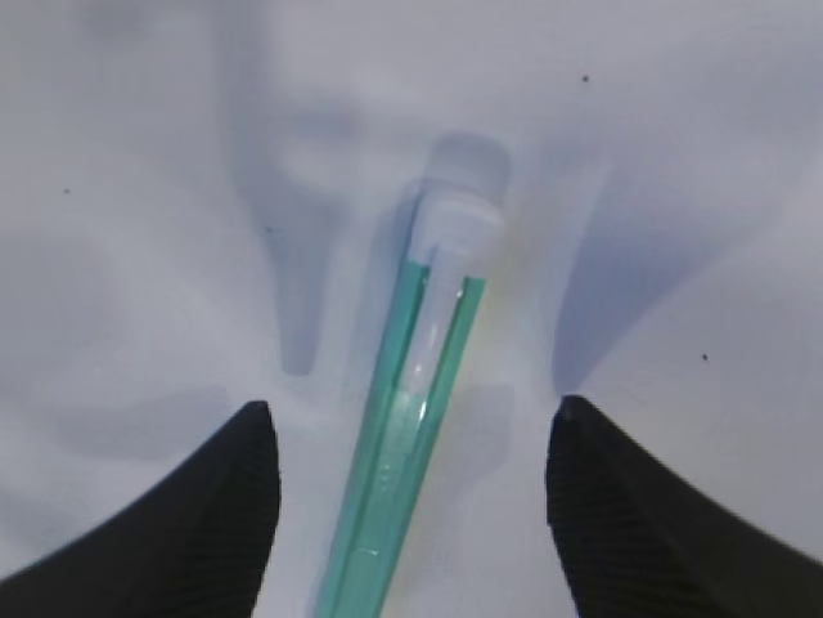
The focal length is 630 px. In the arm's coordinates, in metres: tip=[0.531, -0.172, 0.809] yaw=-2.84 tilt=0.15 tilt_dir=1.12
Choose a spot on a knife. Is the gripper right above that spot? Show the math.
Knife: at (425, 375)
Going straight down, the gripper lands at: (408, 413)
Gap right in the image ≈ 0.003 m
Gap up in the image ≈ 0.011 m
Image right, in the arm's axes = (cos(yaw), sin(yaw)) = (cos(-2.84), sin(-2.84)) = (-0.955, -0.297)
Image up, in the arm's axes = (-sin(yaw), cos(yaw)) = (0.297, -0.955)
Move = gap right × image right + gap up × image up = 0.003 × (-0.955, -0.297) + 0.011 × (0.297, -0.955) = (0.000, -0.011) m
Target = tip + move = (0.531, -0.172) + (0.000, -0.011) = (0.531, -0.183) m
Length of the move = √(0.000² + (-0.011)²) = 0.011 m
Lined up (within 0.02 m)? 0.011 < 0.02, so yes
